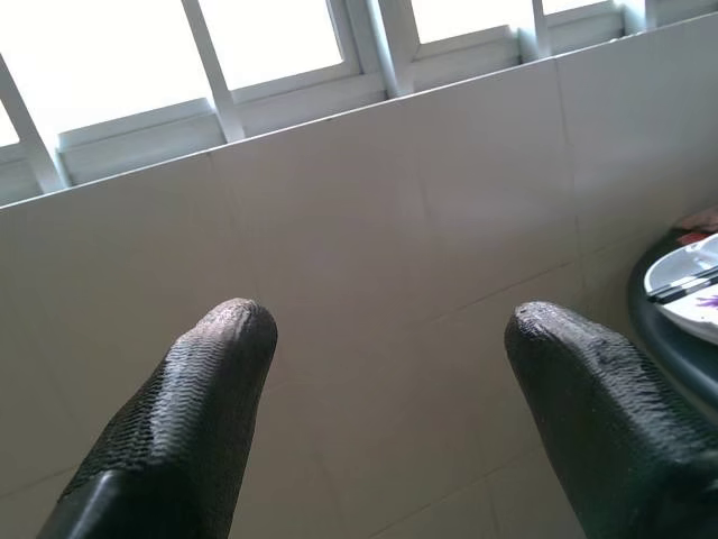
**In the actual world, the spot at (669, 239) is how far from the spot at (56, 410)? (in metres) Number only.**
0.700

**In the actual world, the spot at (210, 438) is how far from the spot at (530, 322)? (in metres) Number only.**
0.062

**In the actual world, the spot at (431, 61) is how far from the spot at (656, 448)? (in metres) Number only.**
0.538

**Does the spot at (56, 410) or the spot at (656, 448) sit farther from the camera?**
spot at (56, 410)

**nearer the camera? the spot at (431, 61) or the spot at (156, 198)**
spot at (156, 198)

